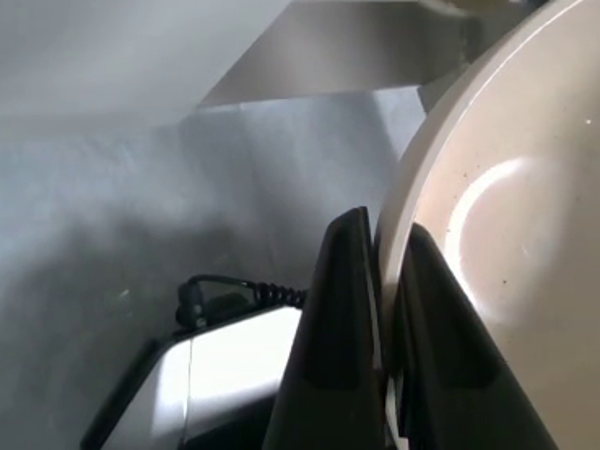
Along the optical axis, pixel (x=51, y=288) lies beyond pixel (x=561, y=379) by 0.523 m.
Between pixel (x=83, y=101) and pixel (x=569, y=294), the object deeper in the scene is pixel (x=83, y=101).
By my estimate, pixel (x=195, y=10) is 0.313 m from the camera.
